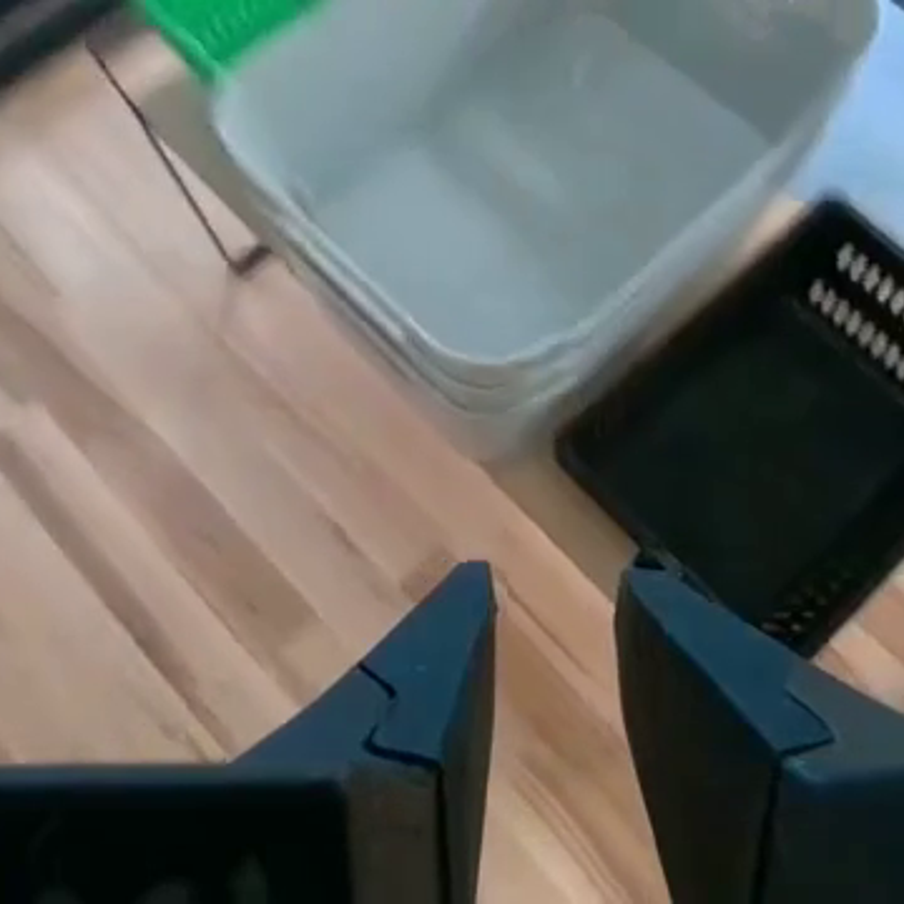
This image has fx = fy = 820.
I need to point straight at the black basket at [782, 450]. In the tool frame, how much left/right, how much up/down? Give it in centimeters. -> 11 to the right, 6 down
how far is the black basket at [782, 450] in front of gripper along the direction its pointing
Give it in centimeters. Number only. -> 22
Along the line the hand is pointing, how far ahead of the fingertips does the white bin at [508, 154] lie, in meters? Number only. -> 0.28
